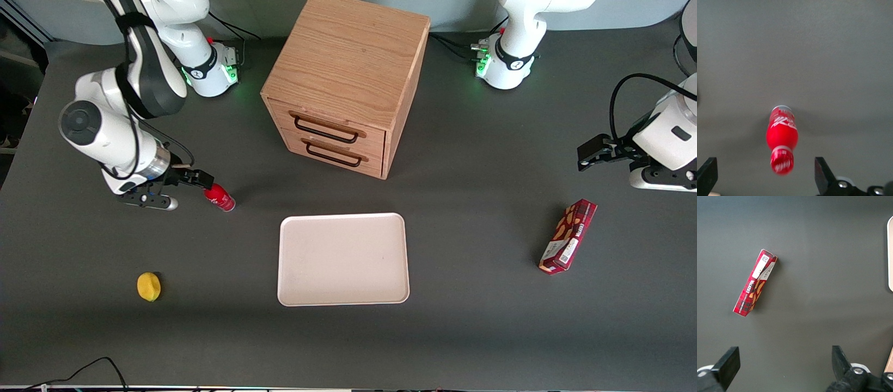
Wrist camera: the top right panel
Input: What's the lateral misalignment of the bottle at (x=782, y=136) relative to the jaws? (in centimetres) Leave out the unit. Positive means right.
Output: 1.9
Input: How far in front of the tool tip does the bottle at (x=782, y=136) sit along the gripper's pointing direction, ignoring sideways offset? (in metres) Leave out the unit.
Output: 0.071
